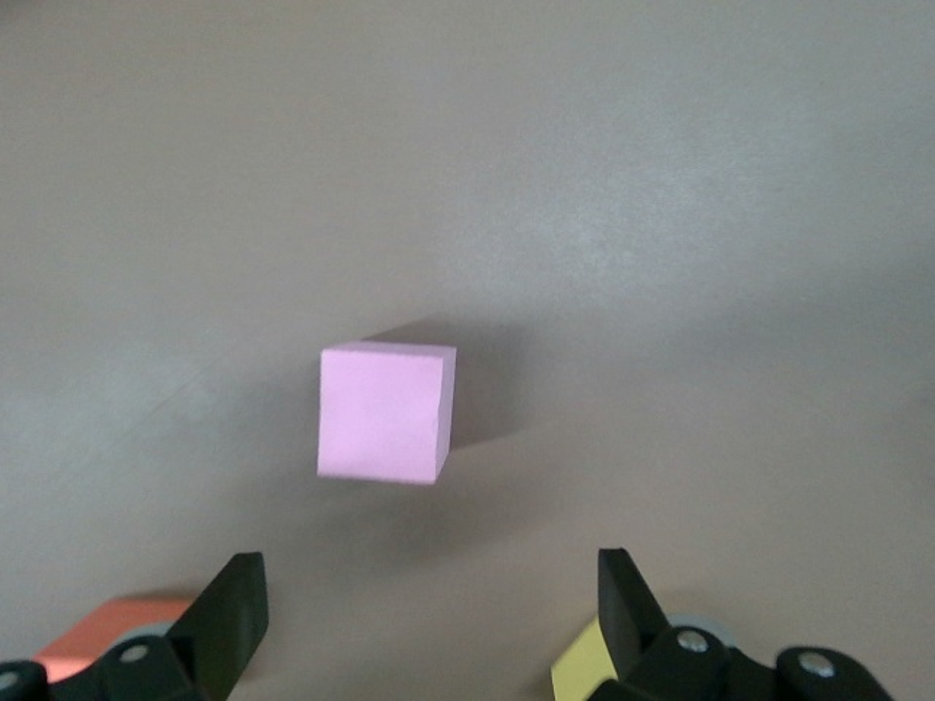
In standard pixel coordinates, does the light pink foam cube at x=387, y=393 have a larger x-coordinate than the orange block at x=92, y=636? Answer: yes
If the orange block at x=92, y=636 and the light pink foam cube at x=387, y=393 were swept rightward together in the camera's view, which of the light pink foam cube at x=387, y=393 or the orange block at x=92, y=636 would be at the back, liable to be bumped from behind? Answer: the orange block
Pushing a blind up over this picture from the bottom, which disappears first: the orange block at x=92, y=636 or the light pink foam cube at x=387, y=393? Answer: the orange block
